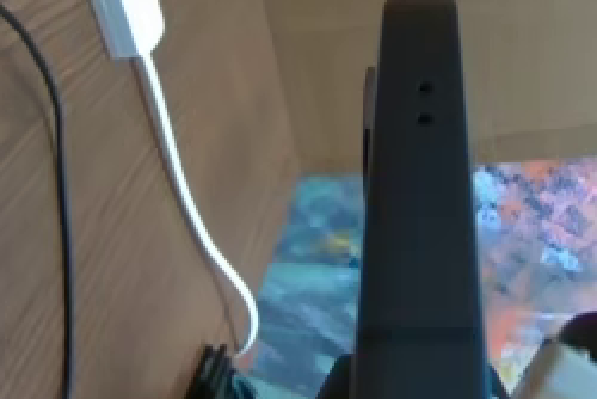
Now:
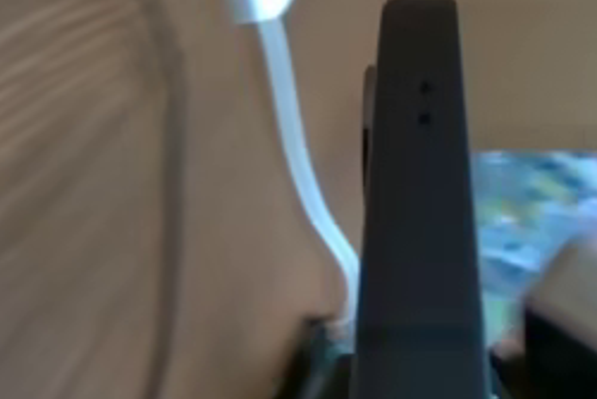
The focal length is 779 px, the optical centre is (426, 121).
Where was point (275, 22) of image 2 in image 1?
[149, 57]
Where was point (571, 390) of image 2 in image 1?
hidden
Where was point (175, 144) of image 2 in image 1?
[54, 181]
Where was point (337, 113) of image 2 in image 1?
[224, 142]
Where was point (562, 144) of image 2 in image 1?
hidden
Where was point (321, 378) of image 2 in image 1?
out of view
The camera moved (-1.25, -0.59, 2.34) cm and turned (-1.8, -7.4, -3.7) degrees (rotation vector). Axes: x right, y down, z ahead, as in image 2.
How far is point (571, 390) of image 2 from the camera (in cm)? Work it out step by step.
Match in image 1: hidden, so can't triangulate
Estimated depth ~ 23.0 cm
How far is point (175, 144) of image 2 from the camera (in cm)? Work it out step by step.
Match in image 1: (54, 181)
Lens distortion: small
Corrected for the turn = (54, 181) rotated by (1.8, 7.4, 3.7) degrees = (169, 134)
Shift in y = 134 - 144 = -10 px
Pixels from centre = 134 - 121 = 13 px
Depth = (focal length * move down - pixels from centre * move ahead) / shift = (779 * (-0.59) - 13 * 2.34) / (-10) = (-459.61 - 30.42) / (-10) = -490.03 / (-10) = 49.0 cm
